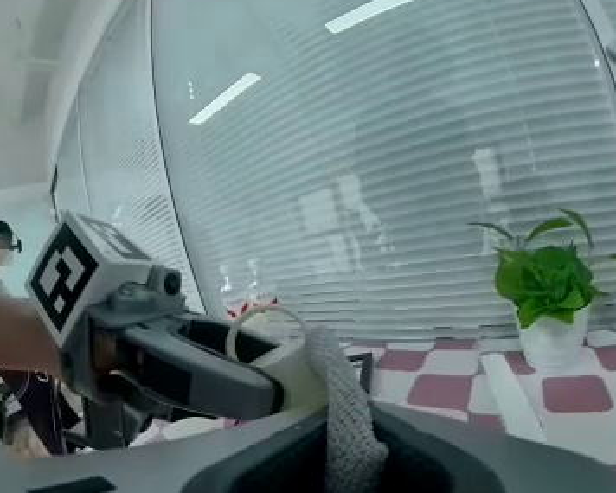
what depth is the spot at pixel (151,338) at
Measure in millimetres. Around 134 millimetres.
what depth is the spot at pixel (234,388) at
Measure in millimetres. Around 123 millimetres.
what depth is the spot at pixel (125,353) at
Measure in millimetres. Around 135 millimetres.
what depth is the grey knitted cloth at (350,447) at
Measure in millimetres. Around 70 millimetres.
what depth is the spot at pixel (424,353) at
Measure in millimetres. Around 405 millimetres.
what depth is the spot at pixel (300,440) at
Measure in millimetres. Around 71 millimetres.
